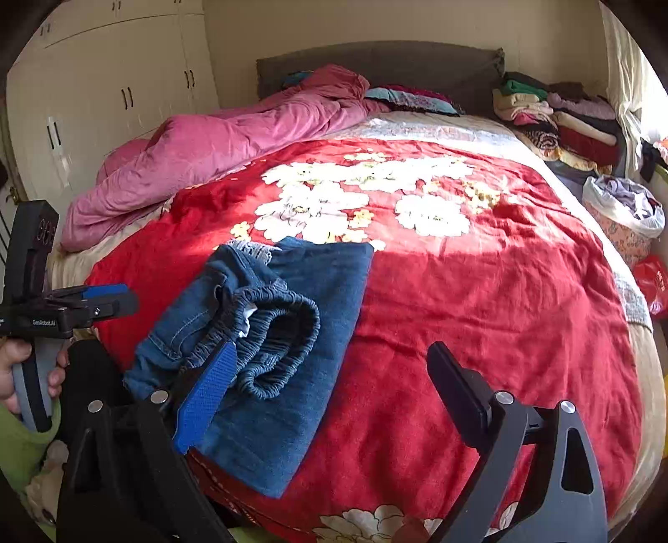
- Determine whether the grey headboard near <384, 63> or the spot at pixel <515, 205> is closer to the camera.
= spot at pixel <515, 205>
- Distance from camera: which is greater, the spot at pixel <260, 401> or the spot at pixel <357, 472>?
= spot at pixel <260, 401>
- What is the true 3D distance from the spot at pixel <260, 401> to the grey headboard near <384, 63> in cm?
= 220.6
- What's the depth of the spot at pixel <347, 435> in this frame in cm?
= 15.5
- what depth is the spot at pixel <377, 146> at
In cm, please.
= 62.7
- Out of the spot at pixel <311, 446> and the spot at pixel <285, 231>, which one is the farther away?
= spot at pixel <285, 231>
